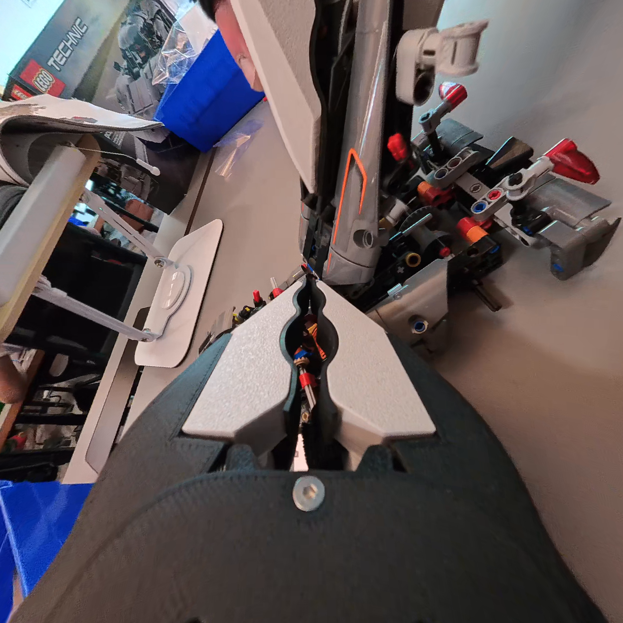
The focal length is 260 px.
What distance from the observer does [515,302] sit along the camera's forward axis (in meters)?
0.14

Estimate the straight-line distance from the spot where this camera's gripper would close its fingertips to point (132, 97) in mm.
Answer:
608

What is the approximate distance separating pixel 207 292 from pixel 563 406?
346mm

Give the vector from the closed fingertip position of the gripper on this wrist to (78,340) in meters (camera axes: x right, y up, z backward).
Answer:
(-0.819, -0.118, -0.767)

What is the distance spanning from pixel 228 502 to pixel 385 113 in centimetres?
11.6

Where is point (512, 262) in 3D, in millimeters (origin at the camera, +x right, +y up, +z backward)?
(109, 26, -142)

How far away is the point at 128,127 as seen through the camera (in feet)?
1.08

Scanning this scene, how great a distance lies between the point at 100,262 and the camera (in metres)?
0.99

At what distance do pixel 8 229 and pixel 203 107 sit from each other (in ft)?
1.28

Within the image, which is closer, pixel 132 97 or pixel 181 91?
pixel 181 91

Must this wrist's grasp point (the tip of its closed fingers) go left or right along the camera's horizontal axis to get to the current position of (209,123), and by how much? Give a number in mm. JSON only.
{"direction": "left", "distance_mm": 196}

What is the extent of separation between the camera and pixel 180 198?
55.7 cm

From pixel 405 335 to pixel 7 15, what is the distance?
7.97 metres

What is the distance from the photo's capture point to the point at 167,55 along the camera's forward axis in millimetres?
409

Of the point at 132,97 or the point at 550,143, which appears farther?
the point at 132,97

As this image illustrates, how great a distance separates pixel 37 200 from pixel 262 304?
0.25m

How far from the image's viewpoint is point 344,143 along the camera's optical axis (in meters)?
0.10

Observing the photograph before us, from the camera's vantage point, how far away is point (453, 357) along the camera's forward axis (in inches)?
5.67

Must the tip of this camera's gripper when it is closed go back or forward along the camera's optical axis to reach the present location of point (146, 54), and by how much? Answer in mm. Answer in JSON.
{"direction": "forward", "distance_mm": 362}

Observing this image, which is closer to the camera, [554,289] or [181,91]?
[554,289]

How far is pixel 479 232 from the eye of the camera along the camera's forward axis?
13.2cm

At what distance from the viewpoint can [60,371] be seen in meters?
1.01

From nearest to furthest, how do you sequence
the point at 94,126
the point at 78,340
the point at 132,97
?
the point at 94,126 → the point at 132,97 → the point at 78,340

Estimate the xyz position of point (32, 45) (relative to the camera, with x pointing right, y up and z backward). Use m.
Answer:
(-0.413, 0.394, -0.387)

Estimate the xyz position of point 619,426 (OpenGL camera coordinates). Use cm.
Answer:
(11.9, -4.4, -10.1)

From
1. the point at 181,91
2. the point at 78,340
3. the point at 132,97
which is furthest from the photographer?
the point at 78,340

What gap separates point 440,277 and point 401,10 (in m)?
0.09
